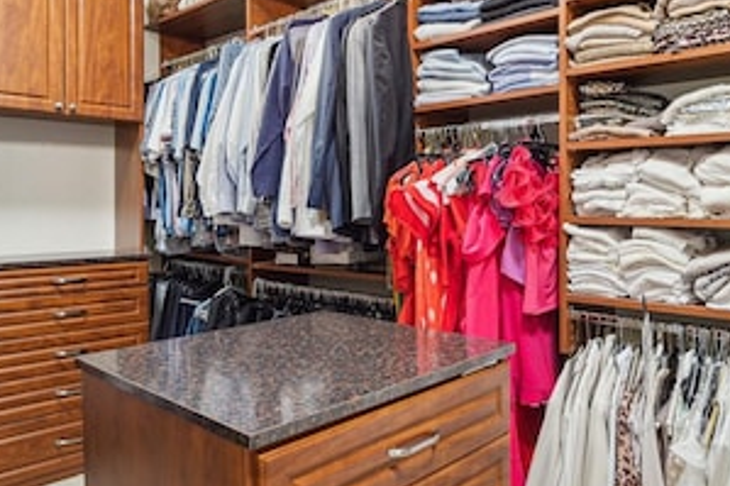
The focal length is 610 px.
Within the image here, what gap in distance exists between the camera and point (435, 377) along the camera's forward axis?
1250 mm

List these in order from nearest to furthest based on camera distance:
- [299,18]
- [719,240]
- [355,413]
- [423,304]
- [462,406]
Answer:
[355,413] < [462,406] < [719,240] < [423,304] < [299,18]

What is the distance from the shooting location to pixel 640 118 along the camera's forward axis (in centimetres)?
166

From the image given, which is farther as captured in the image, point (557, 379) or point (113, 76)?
point (113, 76)

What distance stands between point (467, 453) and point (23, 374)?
2.29 meters

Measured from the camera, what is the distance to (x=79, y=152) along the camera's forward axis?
354 cm

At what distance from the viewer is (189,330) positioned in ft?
10.4

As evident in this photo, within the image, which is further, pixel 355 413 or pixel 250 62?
pixel 250 62

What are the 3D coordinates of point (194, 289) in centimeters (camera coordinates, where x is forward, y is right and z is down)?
(331, -87, 23)

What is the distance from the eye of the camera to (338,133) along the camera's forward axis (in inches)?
88.6

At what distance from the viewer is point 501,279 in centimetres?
192

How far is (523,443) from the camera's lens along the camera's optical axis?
1.93m

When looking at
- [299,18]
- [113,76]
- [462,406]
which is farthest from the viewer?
[113,76]

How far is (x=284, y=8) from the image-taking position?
9.89 feet

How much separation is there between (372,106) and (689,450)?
1434 mm

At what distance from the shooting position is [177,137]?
3072mm

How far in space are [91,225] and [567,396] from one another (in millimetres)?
2903

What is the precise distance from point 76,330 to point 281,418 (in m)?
2.32

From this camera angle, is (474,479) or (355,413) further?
(474,479)

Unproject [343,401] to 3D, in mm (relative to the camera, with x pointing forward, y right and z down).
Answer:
(1098, -31, 271)

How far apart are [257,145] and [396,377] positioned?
1542 mm

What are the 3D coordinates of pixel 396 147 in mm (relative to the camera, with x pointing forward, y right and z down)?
(2183, 125, -350)

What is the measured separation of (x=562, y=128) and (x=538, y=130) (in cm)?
26
